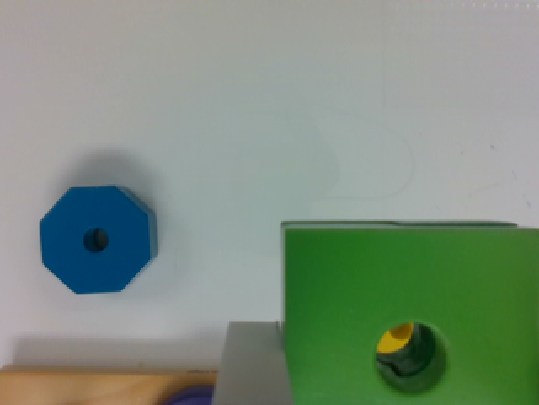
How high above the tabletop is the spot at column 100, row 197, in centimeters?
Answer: 2.7 cm.
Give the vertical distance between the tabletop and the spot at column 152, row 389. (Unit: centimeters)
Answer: 2.2 cm.
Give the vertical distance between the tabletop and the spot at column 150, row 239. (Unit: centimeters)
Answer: 2.3 cm.
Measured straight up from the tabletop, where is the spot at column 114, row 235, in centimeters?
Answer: 2.7 cm.
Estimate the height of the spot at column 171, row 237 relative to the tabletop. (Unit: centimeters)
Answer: 0.0 cm.
